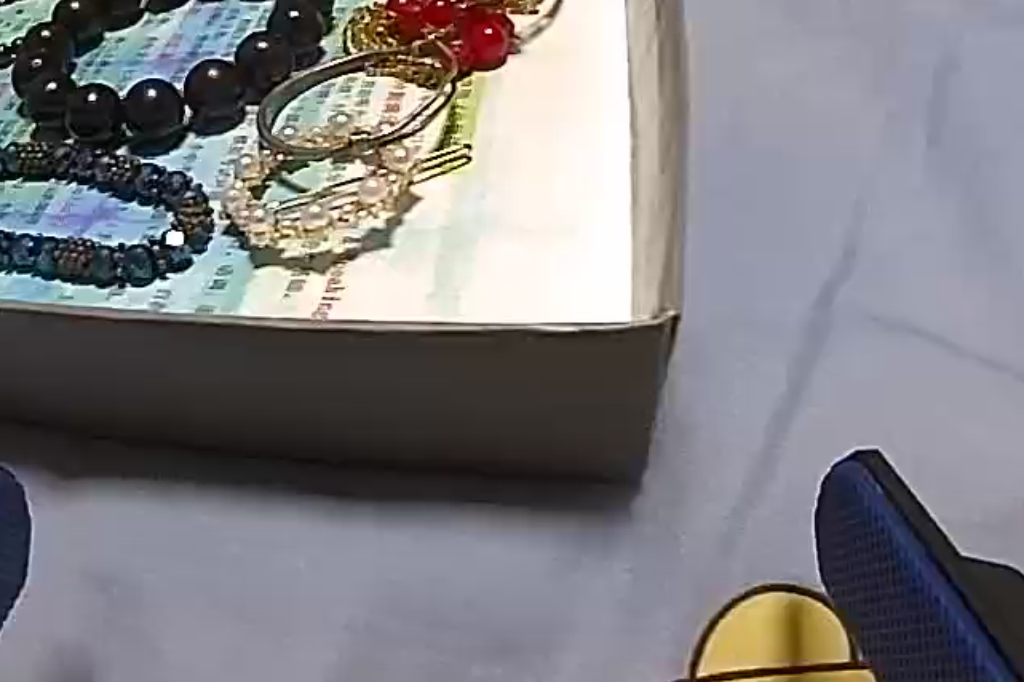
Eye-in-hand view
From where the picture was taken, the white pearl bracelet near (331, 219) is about 195 millimeters away.
